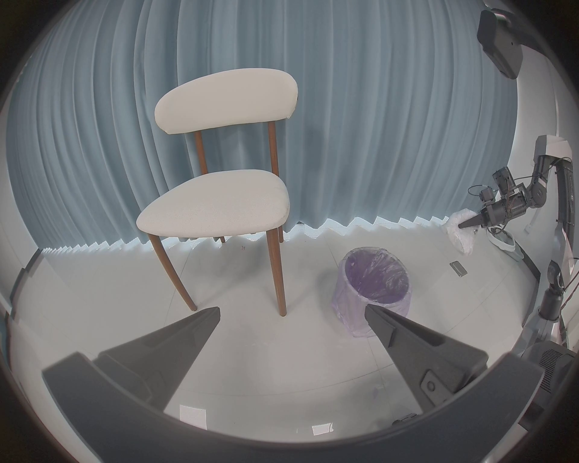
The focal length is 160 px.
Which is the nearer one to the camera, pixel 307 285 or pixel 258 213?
pixel 258 213

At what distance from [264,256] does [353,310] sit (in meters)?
0.527

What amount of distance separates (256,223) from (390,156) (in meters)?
0.885

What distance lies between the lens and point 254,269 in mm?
774

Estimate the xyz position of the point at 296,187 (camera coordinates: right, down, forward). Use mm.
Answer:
(41, -232, 784)

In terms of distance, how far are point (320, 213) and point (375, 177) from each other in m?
0.419

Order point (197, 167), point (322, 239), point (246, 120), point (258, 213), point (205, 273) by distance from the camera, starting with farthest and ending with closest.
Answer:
point (322, 239)
point (205, 273)
point (197, 167)
point (246, 120)
point (258, 213)

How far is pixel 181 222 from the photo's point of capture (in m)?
0.290

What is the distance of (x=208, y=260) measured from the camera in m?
0.823

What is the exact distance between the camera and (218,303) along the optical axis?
2.074 feet

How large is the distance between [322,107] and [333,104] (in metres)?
0.054

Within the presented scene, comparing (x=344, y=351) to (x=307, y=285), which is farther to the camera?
(x=307, y=285)

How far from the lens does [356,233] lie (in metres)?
0.999

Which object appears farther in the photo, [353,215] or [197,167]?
[353,215]

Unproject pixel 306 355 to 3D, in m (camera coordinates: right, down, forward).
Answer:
(0.063, 0.447, 0.477)

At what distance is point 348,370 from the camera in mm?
413

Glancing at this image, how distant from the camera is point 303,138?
0.662m

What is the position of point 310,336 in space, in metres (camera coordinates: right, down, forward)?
(0.083, 0.401, 0.533)

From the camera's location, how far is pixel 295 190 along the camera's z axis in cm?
79.3

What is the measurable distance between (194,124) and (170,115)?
9.1 centimetres

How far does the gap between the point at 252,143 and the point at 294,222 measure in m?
0.492

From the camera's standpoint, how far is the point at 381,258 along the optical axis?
1.716ft

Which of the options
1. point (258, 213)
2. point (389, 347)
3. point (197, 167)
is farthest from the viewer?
point (197, 167)
